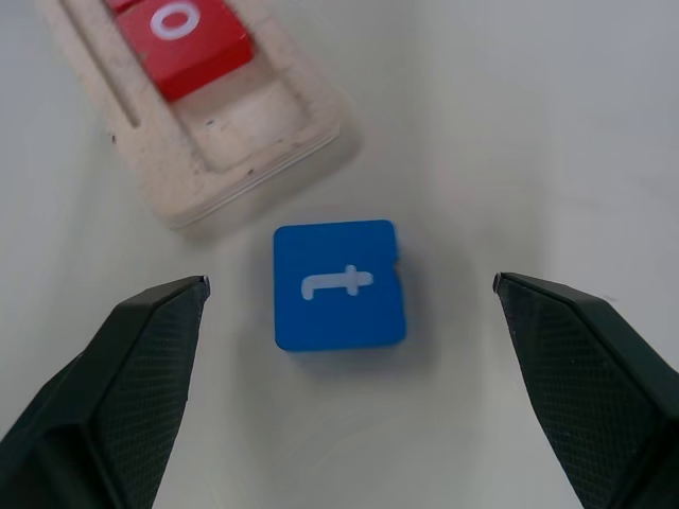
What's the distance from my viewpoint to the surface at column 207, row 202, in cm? About 11.4 cm.
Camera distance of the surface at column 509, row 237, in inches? About 4.4 in.
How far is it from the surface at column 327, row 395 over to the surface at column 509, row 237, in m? About 0.063 m.
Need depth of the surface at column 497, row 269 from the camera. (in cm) About 10.9 cm.
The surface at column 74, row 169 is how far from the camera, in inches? About 4.9 in.
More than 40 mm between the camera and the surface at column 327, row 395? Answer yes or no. Yes.
